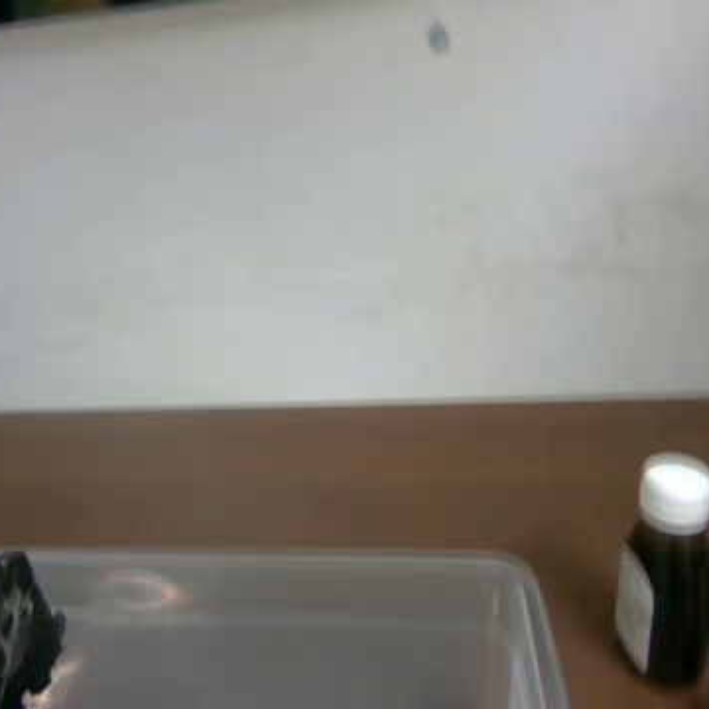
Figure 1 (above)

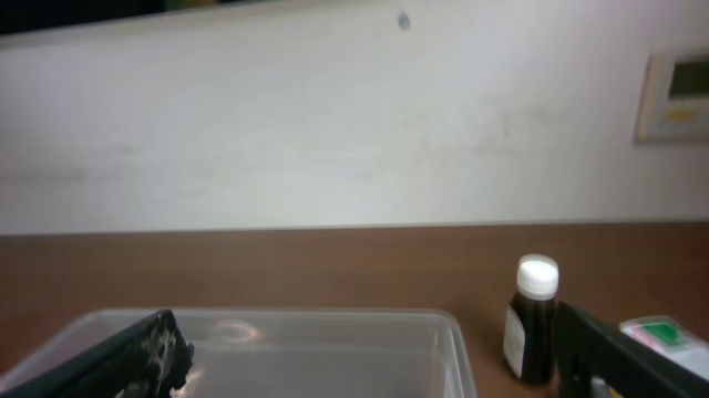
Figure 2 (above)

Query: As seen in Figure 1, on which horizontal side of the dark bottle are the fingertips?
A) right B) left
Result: B) left
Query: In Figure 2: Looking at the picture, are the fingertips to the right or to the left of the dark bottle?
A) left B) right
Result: A) left
